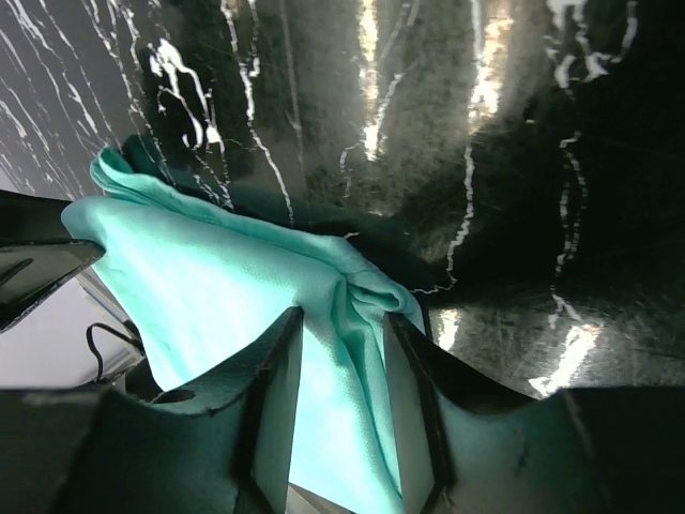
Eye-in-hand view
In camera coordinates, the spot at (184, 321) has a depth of 24.1cm.
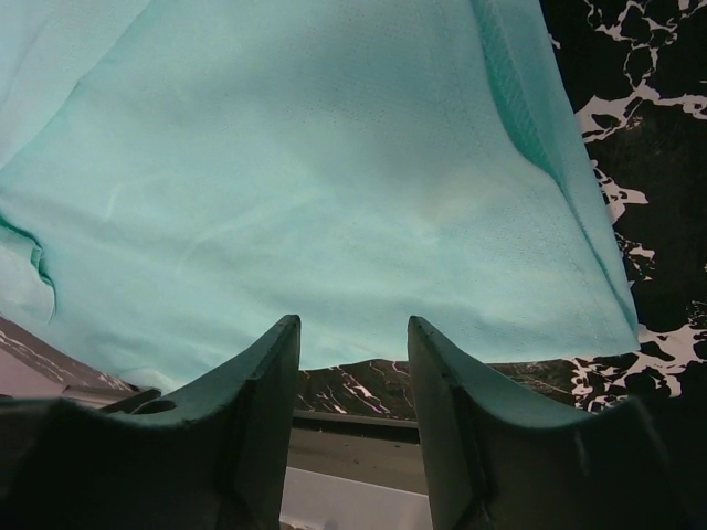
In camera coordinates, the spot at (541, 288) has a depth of 18.9cm.
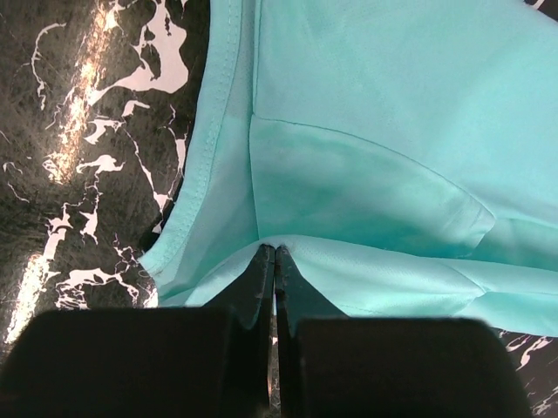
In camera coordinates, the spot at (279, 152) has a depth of 19.2cm.
